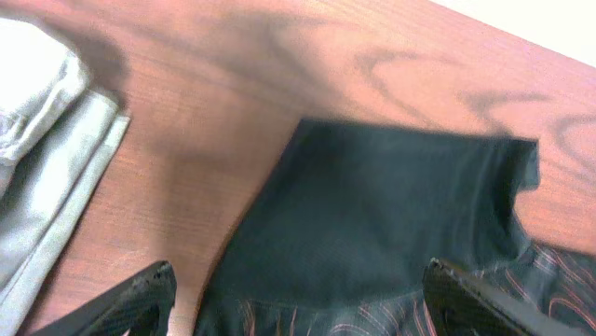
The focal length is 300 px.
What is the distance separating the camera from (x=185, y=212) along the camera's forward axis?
0.583 feet

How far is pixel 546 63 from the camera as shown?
31.3 centimetres

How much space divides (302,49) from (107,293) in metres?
0.205

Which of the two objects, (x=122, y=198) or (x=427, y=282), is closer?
(x=427, y=282)

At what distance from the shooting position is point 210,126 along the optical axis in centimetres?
19.5

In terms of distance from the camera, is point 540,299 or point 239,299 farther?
point 540,299

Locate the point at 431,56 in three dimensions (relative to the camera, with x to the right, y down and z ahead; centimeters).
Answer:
(11.6, -10.0, 26.8)

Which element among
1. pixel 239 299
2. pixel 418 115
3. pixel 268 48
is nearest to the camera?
pixel 239 299

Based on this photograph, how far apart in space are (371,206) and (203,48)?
160 mm

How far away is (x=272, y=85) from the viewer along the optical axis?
0.215 metres

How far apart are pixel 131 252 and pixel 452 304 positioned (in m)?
0.158

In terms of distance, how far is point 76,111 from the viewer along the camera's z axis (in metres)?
0.152

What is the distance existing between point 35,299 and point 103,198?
0.183 ft

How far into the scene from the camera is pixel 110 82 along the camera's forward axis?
18.4cm

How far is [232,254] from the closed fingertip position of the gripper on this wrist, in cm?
9.2

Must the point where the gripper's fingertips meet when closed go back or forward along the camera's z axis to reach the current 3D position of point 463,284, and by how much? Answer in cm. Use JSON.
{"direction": "back", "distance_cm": 1.9}

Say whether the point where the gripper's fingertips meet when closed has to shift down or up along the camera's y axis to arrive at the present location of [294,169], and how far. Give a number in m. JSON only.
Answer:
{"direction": "up", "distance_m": 0.033}

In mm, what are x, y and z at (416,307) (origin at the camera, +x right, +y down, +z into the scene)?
(78, 93, 202)

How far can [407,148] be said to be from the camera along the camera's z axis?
0.233 m

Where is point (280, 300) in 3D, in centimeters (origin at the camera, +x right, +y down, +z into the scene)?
(-1.2, 7.5, 17.3)

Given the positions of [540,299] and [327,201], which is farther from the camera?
[540,299]

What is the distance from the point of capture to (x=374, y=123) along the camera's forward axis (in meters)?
0.231

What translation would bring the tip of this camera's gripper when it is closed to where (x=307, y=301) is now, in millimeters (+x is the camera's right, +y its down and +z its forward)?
(5, 44, 82)

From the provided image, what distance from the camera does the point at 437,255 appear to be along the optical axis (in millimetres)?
216

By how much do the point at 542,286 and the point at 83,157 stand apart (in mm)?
330

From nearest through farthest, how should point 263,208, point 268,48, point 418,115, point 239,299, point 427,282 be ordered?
point 427,282
point 239,299
point 263,208
point 268,48
point 418,115

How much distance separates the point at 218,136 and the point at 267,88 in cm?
5.0
